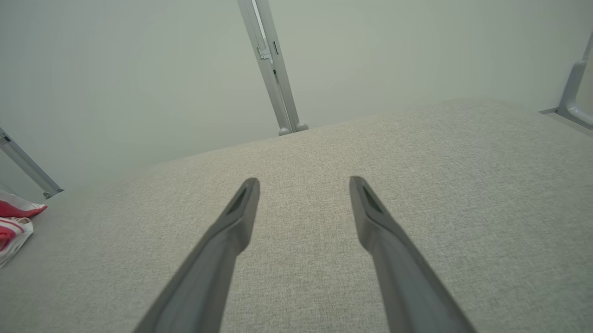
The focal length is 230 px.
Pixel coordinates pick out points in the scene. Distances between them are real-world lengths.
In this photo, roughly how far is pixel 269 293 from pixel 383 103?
2.155ft

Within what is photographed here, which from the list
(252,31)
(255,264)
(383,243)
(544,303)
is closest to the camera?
(383,243)

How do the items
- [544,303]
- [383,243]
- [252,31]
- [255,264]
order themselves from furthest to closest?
[252,31] > [255,264] > [544,303] > [383,243]

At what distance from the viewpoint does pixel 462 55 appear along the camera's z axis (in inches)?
24.83

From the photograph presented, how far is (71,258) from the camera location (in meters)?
0.297

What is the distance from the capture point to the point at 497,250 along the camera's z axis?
0.586ft

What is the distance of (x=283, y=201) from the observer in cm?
28.1

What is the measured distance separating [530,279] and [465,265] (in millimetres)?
42

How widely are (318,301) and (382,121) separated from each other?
11.93 inches

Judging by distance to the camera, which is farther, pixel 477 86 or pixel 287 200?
pixel 477 86

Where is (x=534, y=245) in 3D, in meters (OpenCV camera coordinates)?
(0.193, 0.065, 0.175)

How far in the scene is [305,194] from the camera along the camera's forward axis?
281 mm

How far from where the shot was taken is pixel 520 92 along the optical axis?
0.708 m

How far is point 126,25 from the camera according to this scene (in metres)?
0.575

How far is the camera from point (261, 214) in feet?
0.885

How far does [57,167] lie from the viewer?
775 millimetres

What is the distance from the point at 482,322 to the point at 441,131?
0.252 m

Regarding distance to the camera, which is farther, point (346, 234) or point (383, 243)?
point (346, 234)

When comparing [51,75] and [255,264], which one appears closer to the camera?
[255,264]

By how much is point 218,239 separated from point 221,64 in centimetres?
66.8

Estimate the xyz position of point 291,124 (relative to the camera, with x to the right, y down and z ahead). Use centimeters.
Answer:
(-1.2, -13.2, 73.3)

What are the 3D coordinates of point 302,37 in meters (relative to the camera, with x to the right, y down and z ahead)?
(0.019, -0.342, 0.604)

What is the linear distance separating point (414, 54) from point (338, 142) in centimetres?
46.0
